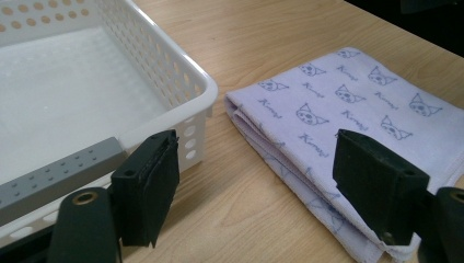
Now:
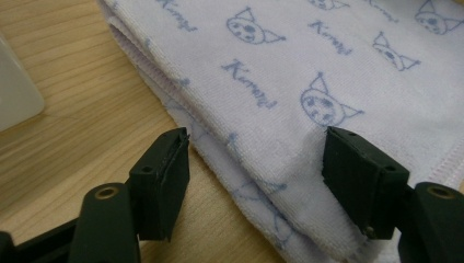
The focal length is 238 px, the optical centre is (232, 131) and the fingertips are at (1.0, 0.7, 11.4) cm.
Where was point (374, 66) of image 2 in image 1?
[383, 136]
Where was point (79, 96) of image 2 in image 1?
[216, 152]
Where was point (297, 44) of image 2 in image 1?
[335, 124]
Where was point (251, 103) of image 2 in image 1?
[316, 154]
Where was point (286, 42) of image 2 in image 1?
[329, 123]
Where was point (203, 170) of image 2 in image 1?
[288, 192]
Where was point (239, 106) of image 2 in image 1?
[310, 155]
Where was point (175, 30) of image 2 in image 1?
[272, 118]
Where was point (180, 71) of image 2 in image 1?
[279, 139]
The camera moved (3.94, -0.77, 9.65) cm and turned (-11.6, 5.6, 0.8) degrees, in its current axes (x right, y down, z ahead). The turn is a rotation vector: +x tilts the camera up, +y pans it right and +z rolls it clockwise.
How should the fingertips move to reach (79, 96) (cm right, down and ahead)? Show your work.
Same point in image 1: (216, 152)
Lens distortion: small
Corrected for the turn = (216, 152) rotated by (11.6, -5.6, -0.8) degrees = (192, 104)
Parallax in x = 192 − 79 = 113 px
Pixels from centre = 192 − 232 = -40 px
Depth = (focal length × move right − pixels from centre × move ahead) ÷ parallax = (238 × 3.94 − (-40) × 9.65) ÷ 113 = (937.72 − (-386)) ÷ 113 = 1323.72 ÷ 113 = 11.7 cm
Right of the camera = (x − centre x) × depth ÷ focal length = (79 − 232) × 11.7 ÷ 238 = -7.5 cm
Down from the camera = (y − centre y) × depth ÷ focal length = (96 − 131) × 11.7 ÷ 238 = -1.7 cm
Offset = (right, down, depth) − fingertips = (-7.5, -1.7, 11.7) − (1.0, 0.7, 11.4) = (-8.5, -2.4, 0.3) cm
Is that point where the fingertips would close? no
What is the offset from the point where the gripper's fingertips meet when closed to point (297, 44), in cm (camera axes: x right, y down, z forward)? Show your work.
Same point in image 1: (335, 124)
Lens distortion: small
Corrected for the turn = (335, 124) rotated by (11.6, -5.6, -0.8) degrees = (310, 75)
Parallax in y = 75 − 44 = 31 px
Pixels from centre = 75 − 131 = -56 px
Depth = (focal length × move down − pixels from centre × move ahead) ÷ parallax = (238 × (-0.77) − (-56) × 9.65) ÷ 31 = (-183.26 − (-540.4)) ÷ 31 = 357.14 ÷ 31 = 11.5 cm
Right of the camera = (x − centre x) × depth ÷ focal length = (297 − 232) × 11.5 ÷ 238 = 3.1 cm
Down from the camera = (y − centre y) × depth ÷ focal length = (44 − 131) × 11.5 ÷ 238 = -4.2 cm
Offset = (right, down, depth) − fingertips = (3.1, -4.2, 11.5) − (1.0, 0.7, 11.4) = (2.1, -4.9, 0.1) cm
Is that point where the fingertips would close? no
